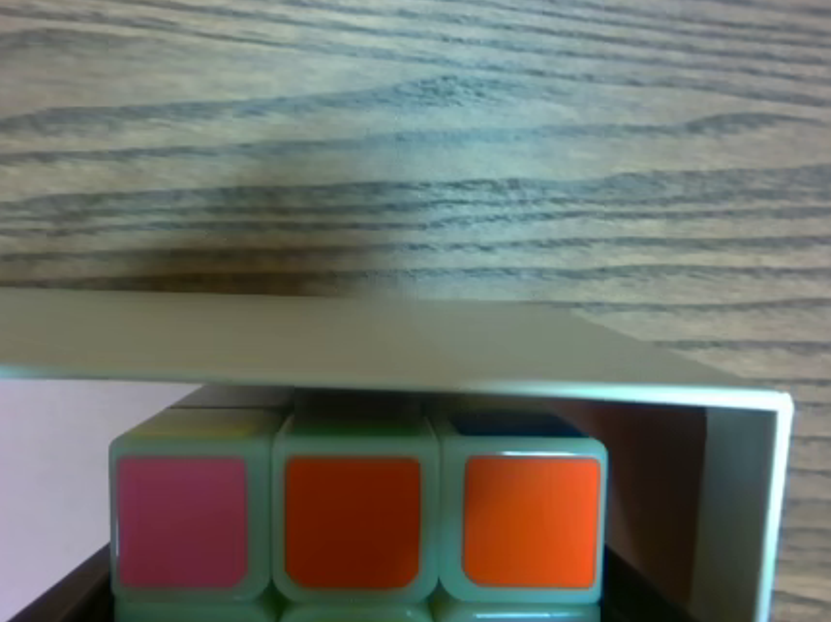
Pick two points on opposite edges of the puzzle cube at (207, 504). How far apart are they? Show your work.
Actual size ~ 1.7 cm
Opposite edges: (113, 504), (268, 504)
Apparent size = 268 - 113 = 155 px
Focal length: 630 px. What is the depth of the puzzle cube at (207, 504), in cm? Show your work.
Depth = focal length * actual size / apparent size = 630 * 1.7 / 155 = 6.9 cm
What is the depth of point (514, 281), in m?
0.161
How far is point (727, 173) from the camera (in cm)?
15.6
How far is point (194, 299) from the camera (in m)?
0.150
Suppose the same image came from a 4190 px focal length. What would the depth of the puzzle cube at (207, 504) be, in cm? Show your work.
Depth = focal length * actual size / apparent size = 4190 * 1.7 / 155 = 46.0 cm
